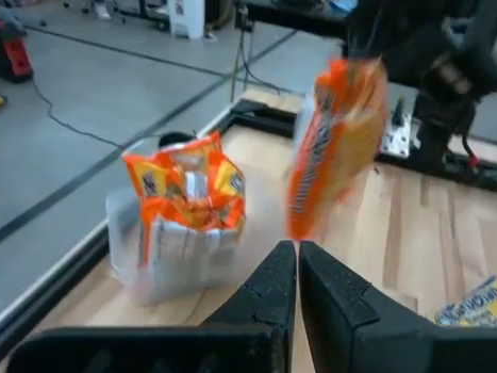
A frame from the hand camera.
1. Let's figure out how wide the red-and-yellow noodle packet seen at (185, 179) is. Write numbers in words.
Ten centimetres.
